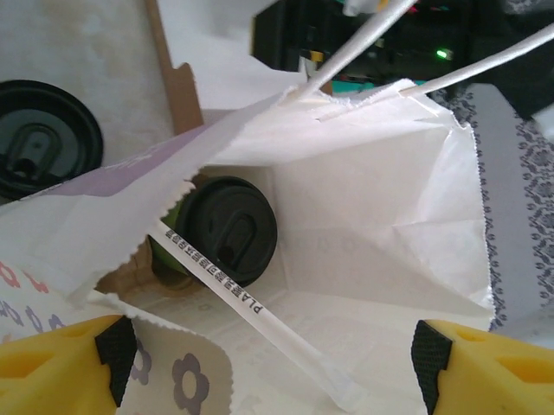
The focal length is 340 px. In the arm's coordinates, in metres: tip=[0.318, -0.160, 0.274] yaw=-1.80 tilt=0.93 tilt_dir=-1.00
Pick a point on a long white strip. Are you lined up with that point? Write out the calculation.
Long white strip: at (503, 56)
Where the gripper would land, going straight down: (62, 284)
Gap right in the picture ≈ 0.192 m
Gap up in the picture ≈ 0.161 m
Picture right, in the arm's axes = (cos(yaw), sin(yaw)) = (cos(-1.80), sin(-1.80)) = (-0.227, -0.974)
Picture up, in the arm's axes = (-sin(yaw), cos(yaw)) = (0.974, -0.227)
Move = gap right × picture right + gap up × picture up = 0.192 × (-0.227, -0.974) + 0.161 × (0.974, -0.227) = (0.113, -0.224) m
New position = tip + move = (0.318, -0.160) + (0.113, -0.224) = (0.431, -0.384) m
Length of the move = √(0.113² + (-0.224)²) = 0.251 m
Lined up (within 0.02 m)? 0.251 ≥ 0.02, so no
